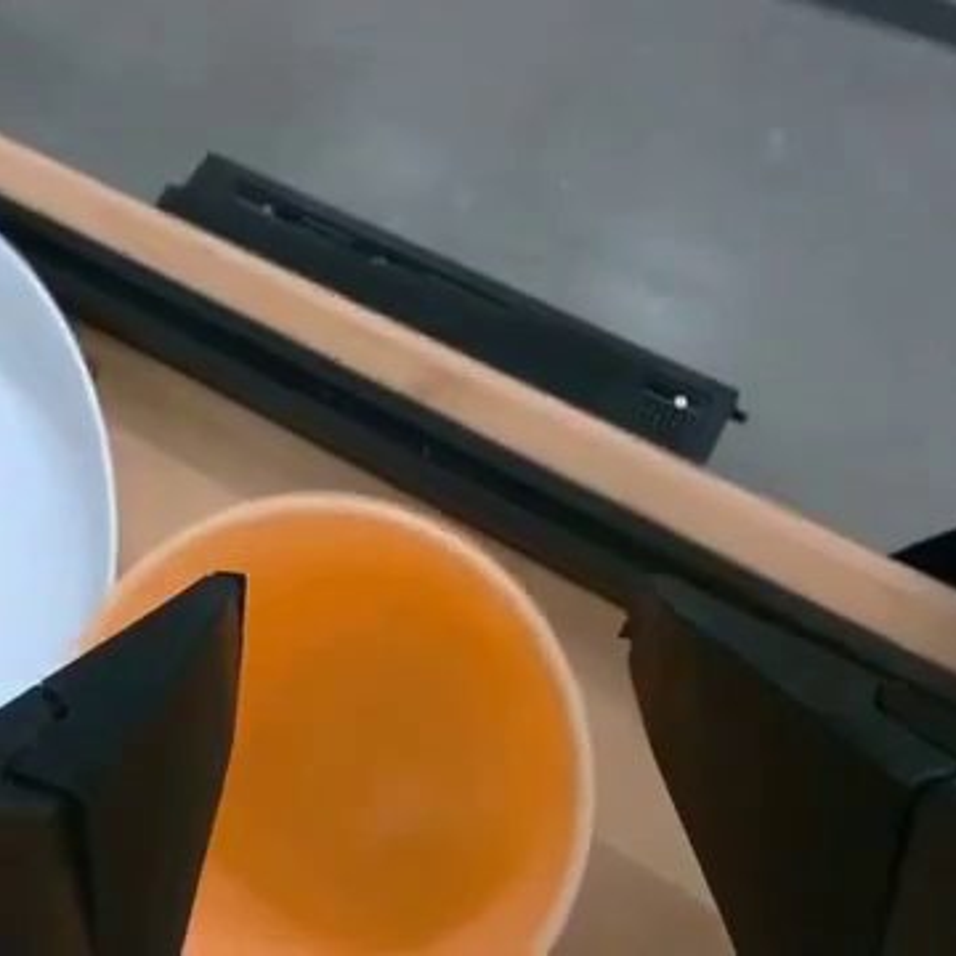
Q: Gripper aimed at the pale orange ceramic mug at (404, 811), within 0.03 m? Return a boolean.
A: false
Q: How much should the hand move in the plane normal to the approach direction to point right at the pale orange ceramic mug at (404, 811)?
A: left by 0.005 m; down by 0.062 m
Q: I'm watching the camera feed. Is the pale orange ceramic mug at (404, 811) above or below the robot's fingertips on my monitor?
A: below
